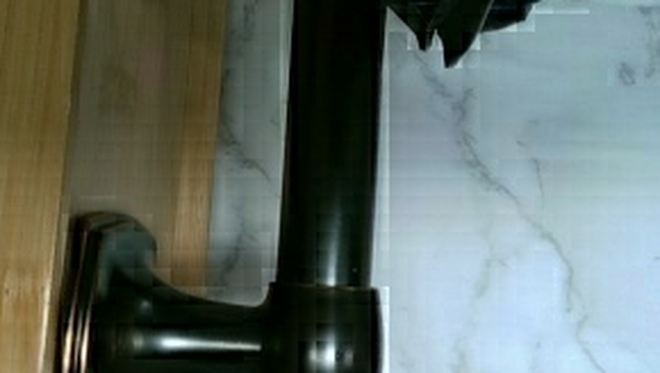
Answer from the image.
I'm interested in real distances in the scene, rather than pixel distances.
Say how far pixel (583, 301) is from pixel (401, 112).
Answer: 8.6 cm
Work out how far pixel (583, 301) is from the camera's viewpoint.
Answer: 23.4 cm
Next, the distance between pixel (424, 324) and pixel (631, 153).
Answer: 8.9 cm
